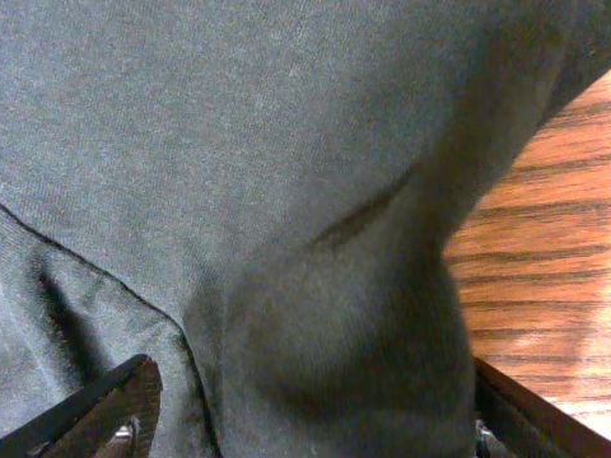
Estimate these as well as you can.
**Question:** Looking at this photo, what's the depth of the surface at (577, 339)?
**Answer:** The z-distance from the camera to the surface at (577, 339) is 8.7 centimetres.

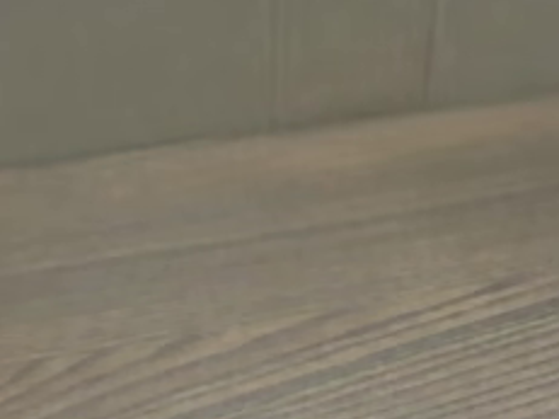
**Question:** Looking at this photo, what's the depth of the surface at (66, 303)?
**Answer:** The z-distance from the camera to the surface at (66, 303) is 43.2 centimetres.

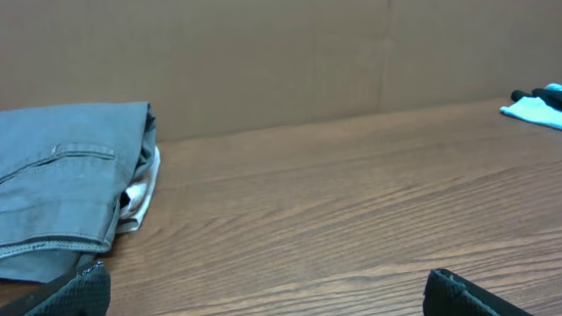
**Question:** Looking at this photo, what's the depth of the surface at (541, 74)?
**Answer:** The z-distance from the camera to the surface at (541, 74) is 77.5 centimetres.

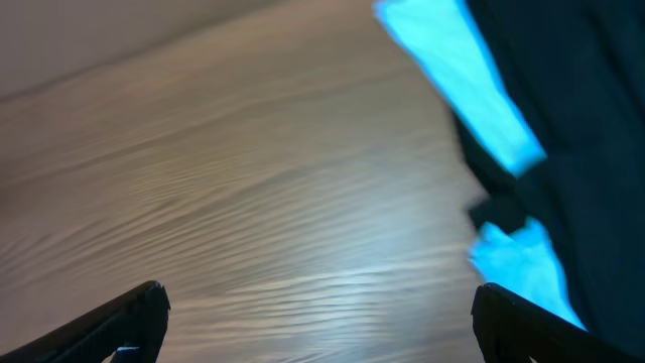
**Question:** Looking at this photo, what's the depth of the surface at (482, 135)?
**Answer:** The z-distance from the camera to the surface at (482, 135) is 32.3 centimetres.

